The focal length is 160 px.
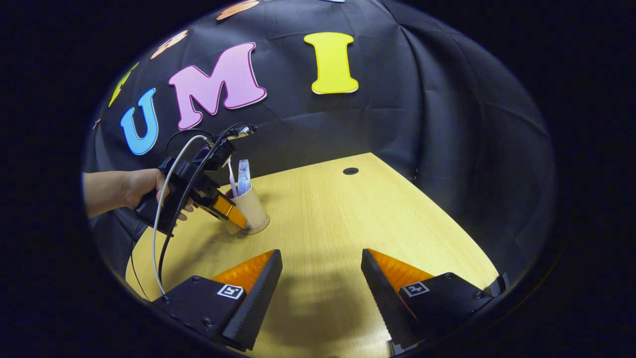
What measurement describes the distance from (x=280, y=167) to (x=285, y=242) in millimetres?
411

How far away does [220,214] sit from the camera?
25.1cm

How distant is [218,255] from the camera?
0.290 metres

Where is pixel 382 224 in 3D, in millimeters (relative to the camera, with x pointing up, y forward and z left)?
(-97, 300, -132)

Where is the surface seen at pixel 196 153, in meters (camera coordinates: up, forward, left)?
(0.140, 0.506, 0.503)

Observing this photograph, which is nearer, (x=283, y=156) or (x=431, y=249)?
(x=431, y=249)

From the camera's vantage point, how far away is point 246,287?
7.7 cm

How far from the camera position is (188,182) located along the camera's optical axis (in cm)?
17.6

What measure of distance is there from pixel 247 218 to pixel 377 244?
0.289 m

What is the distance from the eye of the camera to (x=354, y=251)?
259 millimetres

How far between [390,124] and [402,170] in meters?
0.242

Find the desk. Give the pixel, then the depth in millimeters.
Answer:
(348,223), 328 millimeters

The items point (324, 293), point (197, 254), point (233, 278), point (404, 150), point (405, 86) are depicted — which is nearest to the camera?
point (233, 278)

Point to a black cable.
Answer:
(163, 249)

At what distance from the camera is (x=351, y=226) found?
0.317 metres

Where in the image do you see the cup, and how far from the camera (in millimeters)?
(252, 211), 347 millimeters

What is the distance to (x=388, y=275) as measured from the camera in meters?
0.090

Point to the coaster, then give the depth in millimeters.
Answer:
[259, 229], 356 millimeters

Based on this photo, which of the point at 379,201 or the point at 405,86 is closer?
the point at 379,201

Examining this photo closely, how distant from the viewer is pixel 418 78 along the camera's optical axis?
0.406 metres

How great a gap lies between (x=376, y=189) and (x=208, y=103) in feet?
2.079
